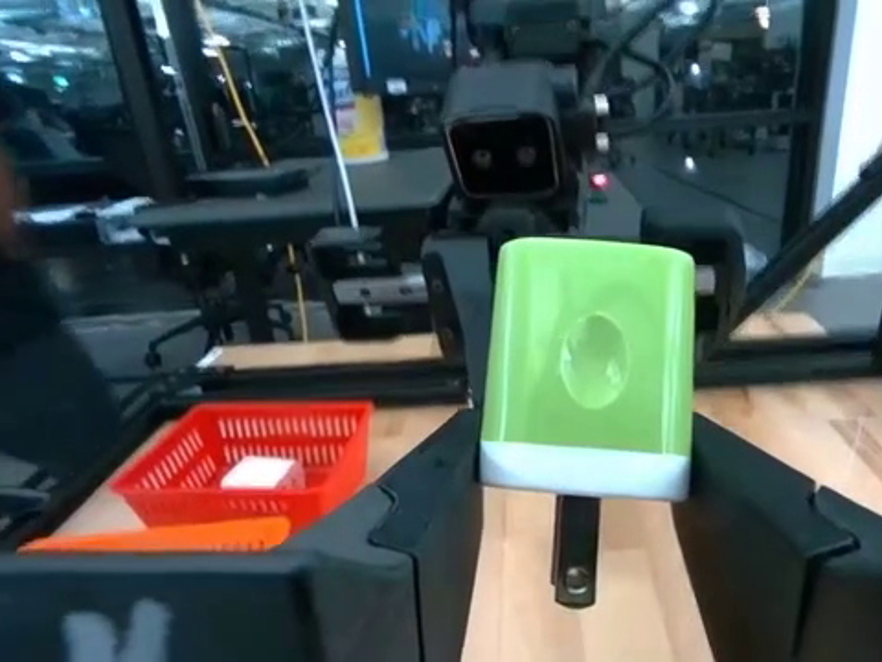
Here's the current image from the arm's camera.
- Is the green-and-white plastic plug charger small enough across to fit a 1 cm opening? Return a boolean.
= False
